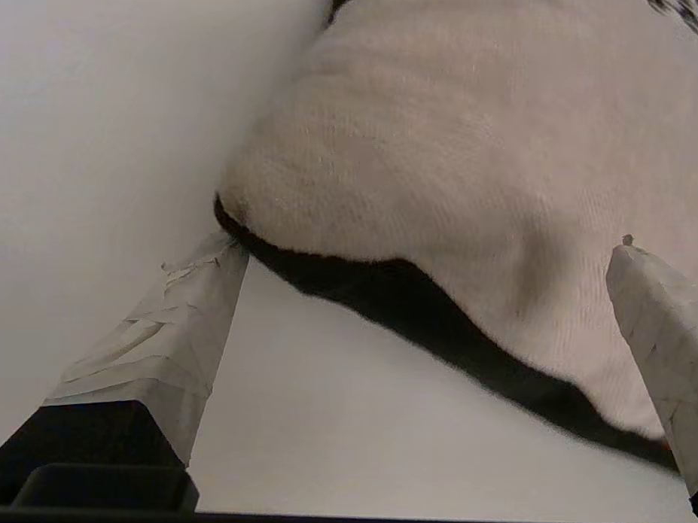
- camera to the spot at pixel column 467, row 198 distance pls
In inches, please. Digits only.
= 6.3
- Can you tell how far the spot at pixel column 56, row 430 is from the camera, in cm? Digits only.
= 7.9
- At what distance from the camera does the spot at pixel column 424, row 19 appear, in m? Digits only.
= 0.178
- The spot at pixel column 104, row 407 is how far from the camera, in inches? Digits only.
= 3.3
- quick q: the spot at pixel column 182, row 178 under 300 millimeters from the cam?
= yes
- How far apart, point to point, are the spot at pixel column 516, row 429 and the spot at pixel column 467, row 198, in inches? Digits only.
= 6.9
